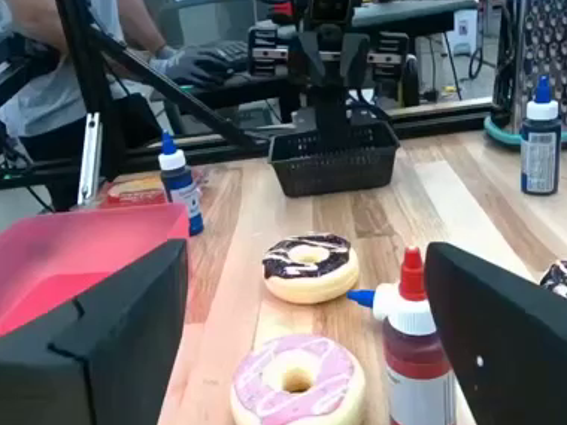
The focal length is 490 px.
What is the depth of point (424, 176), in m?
0.60
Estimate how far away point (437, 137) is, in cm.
72.1
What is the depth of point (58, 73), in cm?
80.5
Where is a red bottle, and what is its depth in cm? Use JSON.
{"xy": [420, 372], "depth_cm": 21.6}
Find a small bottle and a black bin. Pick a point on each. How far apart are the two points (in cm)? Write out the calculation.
Small bottle: pixel (175, 170), depth ≈ 52.4 cm
Black bin: pixel (320, 169), depth ≈ 58.4 cm
Offset across the image ≈ 16.3 cm
Depth offset = 58.4 - 52.4 = 6.0 cm
Distance = √(offset across the image² + depth offset²) = √(16.3² + 6.0²) = 17.4 cm
